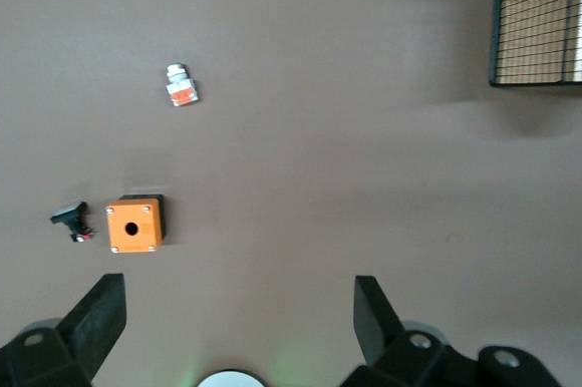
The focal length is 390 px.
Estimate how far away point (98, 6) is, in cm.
61.1
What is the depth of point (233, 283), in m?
0.68
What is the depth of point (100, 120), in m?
0.64
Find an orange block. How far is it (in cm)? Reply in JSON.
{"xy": [134, 217], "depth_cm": 59.9}
